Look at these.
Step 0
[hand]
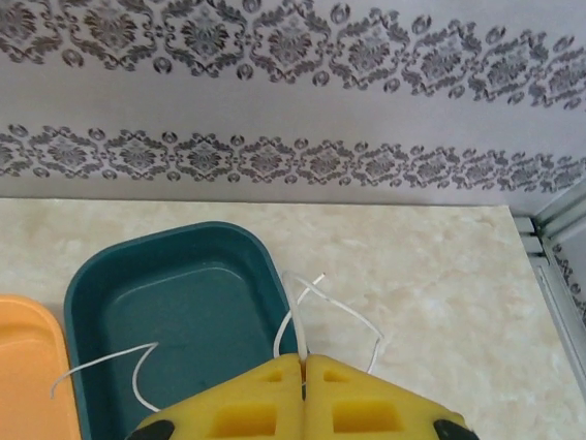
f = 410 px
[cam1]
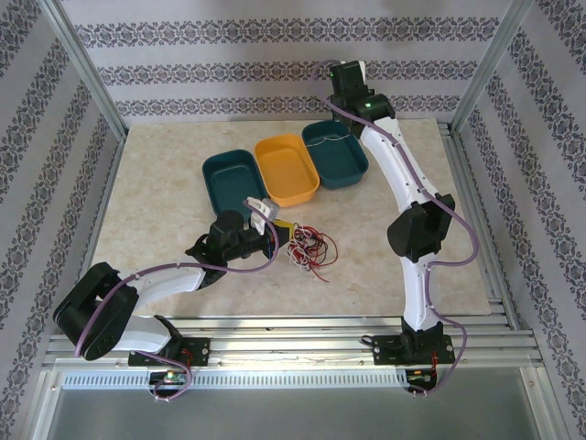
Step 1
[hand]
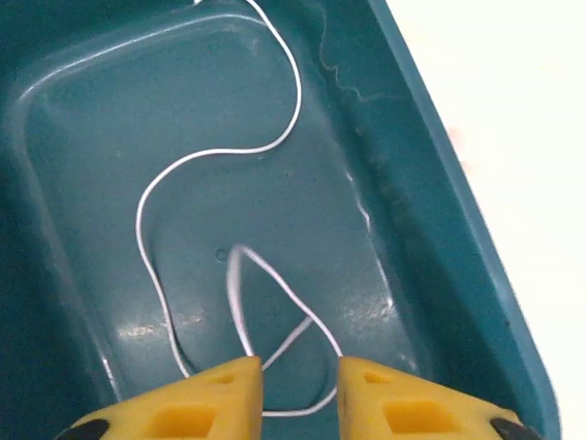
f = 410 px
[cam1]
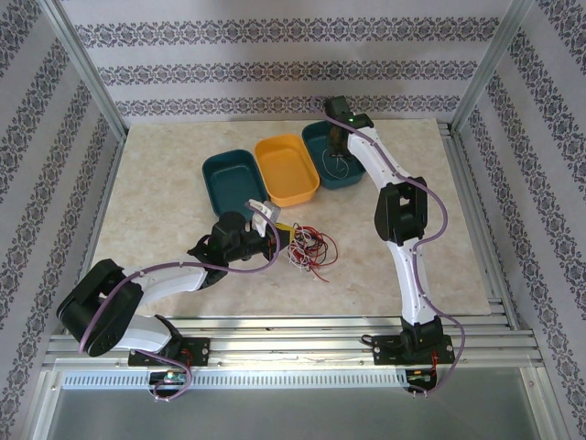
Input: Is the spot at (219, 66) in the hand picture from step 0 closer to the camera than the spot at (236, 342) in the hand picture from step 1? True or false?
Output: false
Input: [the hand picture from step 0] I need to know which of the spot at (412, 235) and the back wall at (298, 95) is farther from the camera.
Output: spot at (412, 235)
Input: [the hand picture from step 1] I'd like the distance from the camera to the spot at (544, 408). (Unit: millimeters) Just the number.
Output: 120
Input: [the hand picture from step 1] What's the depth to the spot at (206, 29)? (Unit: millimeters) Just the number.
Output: 185
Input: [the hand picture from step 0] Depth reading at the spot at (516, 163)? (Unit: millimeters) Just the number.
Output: 442
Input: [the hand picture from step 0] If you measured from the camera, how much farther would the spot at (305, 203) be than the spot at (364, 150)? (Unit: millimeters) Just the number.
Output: 71
